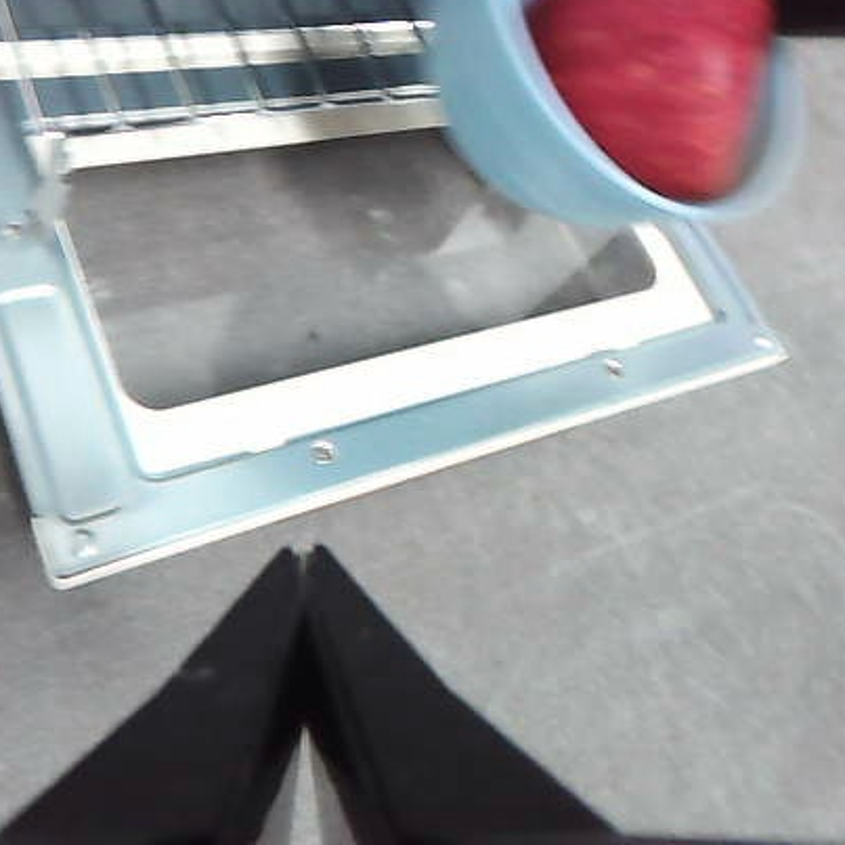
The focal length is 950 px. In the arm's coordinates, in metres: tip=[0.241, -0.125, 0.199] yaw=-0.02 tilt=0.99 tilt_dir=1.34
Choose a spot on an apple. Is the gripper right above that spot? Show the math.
Apple: at (651, 36)
Where the gripper would land: (116, 798)
Offset right in the image ≈ 0.108 m
Offset up in the image ≈ 0.175 m
Image right, in the arm's axes = (cos(yaw), sin(yaw)) = (cos(-0.02), sin(-0.02)) = (1.000, -0.020)
Image up, in the arm's axes = (-sin(yaw), cos(yaw)) = (0.020, 1.000)
Move = offset right × image right + offset up × image up = 0.108 × (1.000, -0.020) + 0.175 × (0.020, 1.000) = (0.112, 0.173) m
New position = tip + move = (0.241, -0.125) + (0.112, 0.173) = (0.353, 0.048) m
Distance to move = √(0.112² + 0.173²) = 0.206 m
Lined up (within 0.02 m)? 0.206 ≥ 0.02, so no
